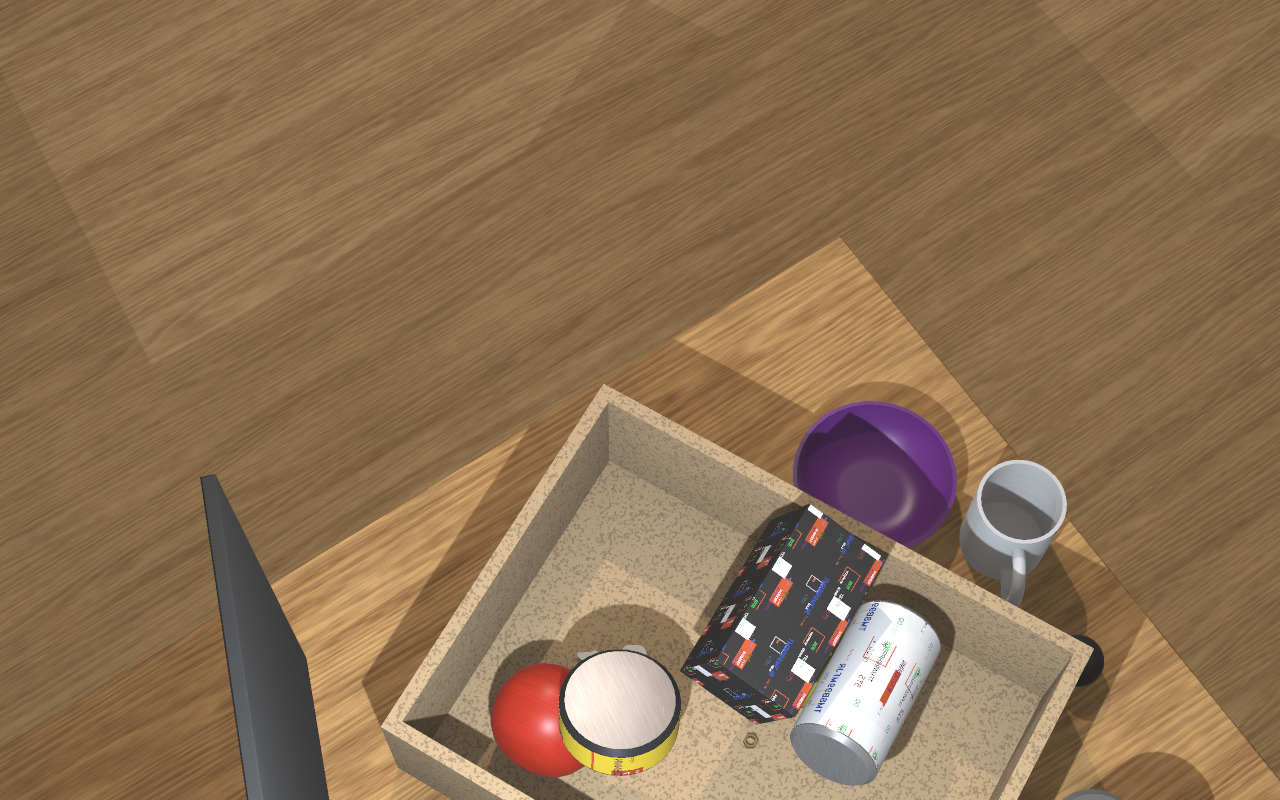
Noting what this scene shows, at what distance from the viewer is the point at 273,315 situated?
8.665 feet

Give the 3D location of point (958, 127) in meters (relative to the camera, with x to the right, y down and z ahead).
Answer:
(0.438, -0.375, 2.768)

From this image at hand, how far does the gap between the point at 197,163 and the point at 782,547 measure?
1.57 metres

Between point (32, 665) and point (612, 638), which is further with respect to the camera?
point (32, 665)

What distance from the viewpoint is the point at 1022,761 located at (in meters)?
1.38

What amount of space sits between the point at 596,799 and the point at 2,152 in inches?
64.21

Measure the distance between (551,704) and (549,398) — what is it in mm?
1194

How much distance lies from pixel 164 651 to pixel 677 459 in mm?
416

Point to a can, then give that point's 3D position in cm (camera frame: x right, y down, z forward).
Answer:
(865, 693), at (15.6, 20.3, 139.2)

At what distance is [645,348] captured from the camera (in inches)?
103.46

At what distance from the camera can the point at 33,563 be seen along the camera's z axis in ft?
8.20

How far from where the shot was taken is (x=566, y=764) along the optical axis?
1434mm

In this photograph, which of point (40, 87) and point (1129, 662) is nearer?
point (1129, 662)

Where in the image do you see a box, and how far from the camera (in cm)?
(783, 615), 137.1 cm

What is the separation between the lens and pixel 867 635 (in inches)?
56.06

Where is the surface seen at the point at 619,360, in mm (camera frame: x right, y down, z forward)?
(-27, -51, 2621)

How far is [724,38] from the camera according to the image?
2821mm

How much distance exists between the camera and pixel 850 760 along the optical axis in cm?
138.4

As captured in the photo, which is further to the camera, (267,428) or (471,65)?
(471,65)
